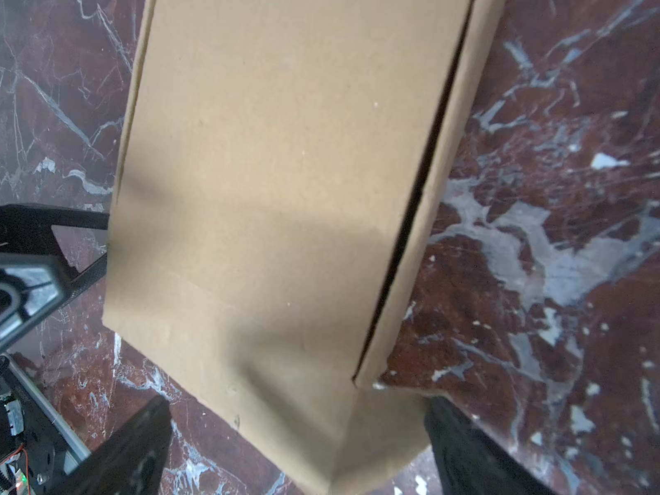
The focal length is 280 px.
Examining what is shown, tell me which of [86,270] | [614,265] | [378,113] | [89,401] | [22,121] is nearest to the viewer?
[378,113]

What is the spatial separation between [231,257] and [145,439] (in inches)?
2.38

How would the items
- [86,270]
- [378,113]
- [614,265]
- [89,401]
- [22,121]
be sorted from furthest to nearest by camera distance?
[22,121] → [89,401] → [86,270] → [614,265] → [378,113]

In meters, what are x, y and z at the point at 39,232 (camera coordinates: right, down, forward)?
(-0.181, -0.009, 0.151)

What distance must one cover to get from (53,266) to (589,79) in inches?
7.85

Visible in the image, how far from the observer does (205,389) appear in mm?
115

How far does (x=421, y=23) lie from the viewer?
0.280 feet

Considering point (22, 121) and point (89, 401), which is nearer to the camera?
point (89, 401)

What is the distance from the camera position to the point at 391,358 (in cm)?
13.7

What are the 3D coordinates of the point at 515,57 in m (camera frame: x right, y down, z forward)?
(0.072, -0.070, 0.121)

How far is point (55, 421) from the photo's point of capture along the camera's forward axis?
0.844ft

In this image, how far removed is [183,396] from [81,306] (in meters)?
0.15

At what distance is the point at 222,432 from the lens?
0.17m

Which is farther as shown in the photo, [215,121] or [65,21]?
[65,21]

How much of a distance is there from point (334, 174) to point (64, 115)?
334 millimetres

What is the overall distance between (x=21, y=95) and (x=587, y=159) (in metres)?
0.52

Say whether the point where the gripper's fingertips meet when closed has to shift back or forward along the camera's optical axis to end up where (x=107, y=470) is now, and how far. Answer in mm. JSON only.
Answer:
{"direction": "back", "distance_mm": 35}

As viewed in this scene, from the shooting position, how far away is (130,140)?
5.26 inches

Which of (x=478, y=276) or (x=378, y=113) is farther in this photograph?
(x=478, y=276)

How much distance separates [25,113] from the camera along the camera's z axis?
11.41 inches

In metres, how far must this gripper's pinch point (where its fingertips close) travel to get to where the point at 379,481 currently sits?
0.04

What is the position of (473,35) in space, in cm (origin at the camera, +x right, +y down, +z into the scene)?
(3.9, -5.5, 8.3)

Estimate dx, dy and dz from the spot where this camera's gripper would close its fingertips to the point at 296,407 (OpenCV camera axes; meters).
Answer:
(0.001, 0.002, 0.006)

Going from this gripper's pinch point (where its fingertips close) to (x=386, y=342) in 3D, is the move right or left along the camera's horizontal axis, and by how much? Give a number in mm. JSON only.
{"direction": "right", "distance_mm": 31}

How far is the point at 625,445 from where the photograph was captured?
10.9 cm

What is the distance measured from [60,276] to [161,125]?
76 mm

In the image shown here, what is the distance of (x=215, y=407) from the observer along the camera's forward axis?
11.3cm
